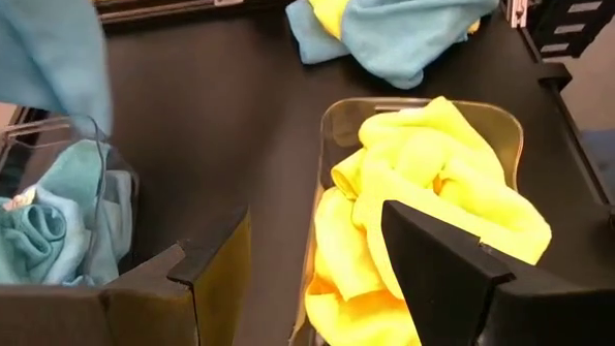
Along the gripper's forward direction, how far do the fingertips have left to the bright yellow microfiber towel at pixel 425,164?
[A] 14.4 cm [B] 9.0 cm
[A] 14.4 cm
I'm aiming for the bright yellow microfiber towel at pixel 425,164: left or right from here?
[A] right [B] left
[A] right
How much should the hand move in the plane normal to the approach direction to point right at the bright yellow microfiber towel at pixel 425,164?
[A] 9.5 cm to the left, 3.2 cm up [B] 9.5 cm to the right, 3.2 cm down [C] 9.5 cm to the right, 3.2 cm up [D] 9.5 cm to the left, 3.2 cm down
[B] 9.5 cm to the right, 3.2 cm down
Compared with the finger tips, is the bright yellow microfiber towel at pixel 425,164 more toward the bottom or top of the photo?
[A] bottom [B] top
[B] top
